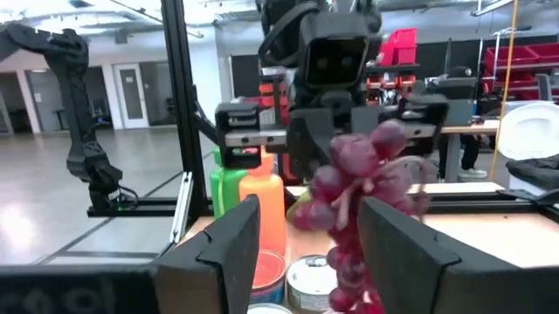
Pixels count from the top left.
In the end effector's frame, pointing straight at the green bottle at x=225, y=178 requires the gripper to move down.
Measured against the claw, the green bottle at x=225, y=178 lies left.
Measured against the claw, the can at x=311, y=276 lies right.
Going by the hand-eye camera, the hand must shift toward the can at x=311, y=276 down.
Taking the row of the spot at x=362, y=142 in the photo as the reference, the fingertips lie below it.
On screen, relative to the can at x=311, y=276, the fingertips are higher.
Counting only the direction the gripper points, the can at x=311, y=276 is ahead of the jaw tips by 200 mm.
